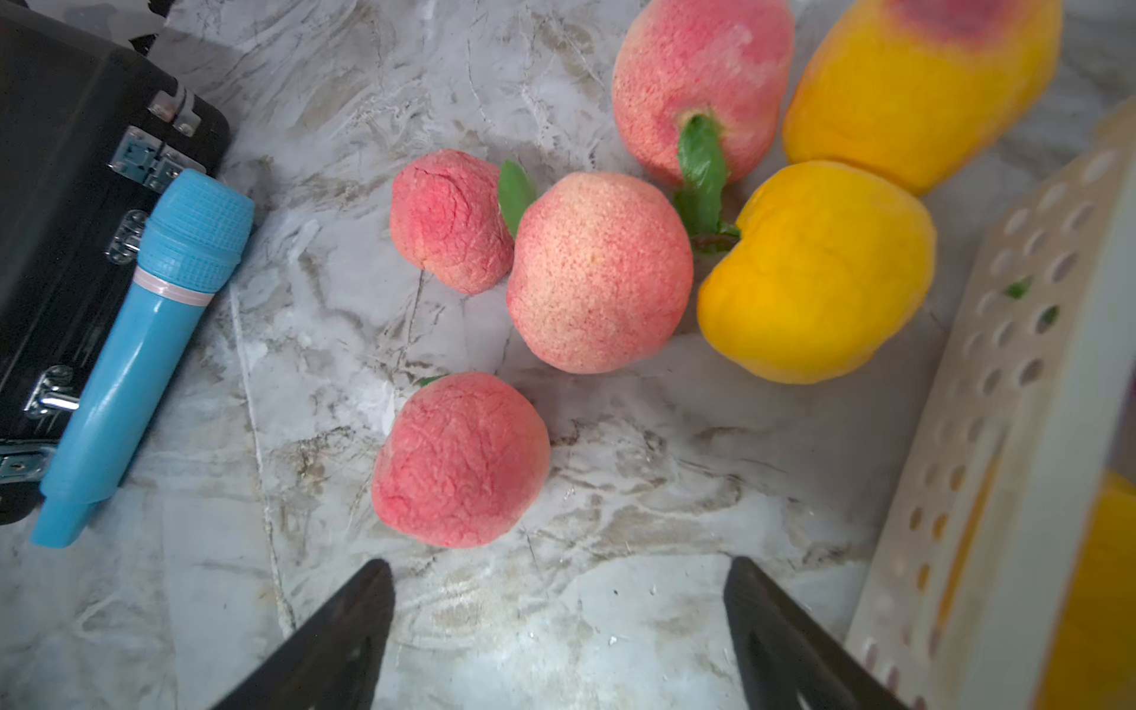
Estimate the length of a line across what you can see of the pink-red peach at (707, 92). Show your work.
Real size ≈ 6.2 cm
Opposite edges: (612, 92), (784, 92)
Size in the image = 784 - 612 = 172 px
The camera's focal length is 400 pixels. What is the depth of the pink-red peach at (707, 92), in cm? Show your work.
Distance = focal length * real size / size in the image = 400 * 6.2 / 172 = 14.4 cm
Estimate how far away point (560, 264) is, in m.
0.128
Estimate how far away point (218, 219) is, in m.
0.235
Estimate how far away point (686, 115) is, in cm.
14.9
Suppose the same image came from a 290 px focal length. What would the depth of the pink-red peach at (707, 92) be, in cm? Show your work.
Distance = focal length * real size / size in the image = 290 * 6.2 / 172 = 10.5 cm
